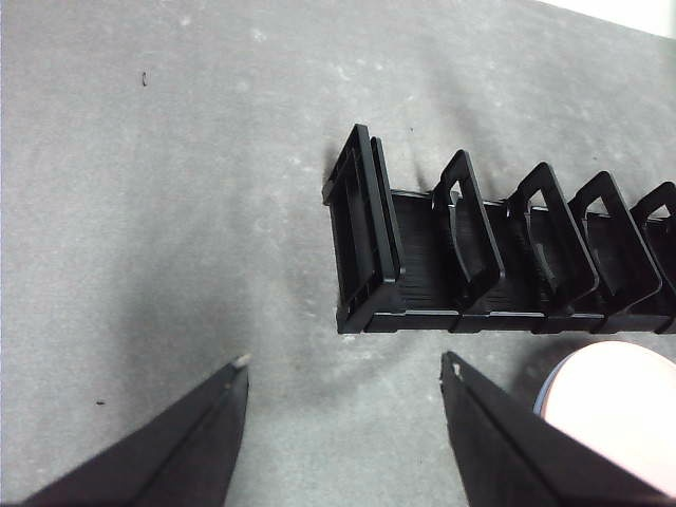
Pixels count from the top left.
Along the camera's viewing axis, the spot at column 364, row 171 is 30.5 cm out.
The range from the camera to the grey matte table at column 158, row 158 is 35.2 cm.
Measured point to point, the spot at column 158, row 20 and the grey matte table at column 158, row 158 are 15.5 cm apart.
Weighing the spot at column 345, row 314 against the spot at column 546, row 99 for camera distance, the nearer is the spot at column 345, row 314.
In camera coordinates, the spot at column 394, row 127 has a depth of 45.4 cm.
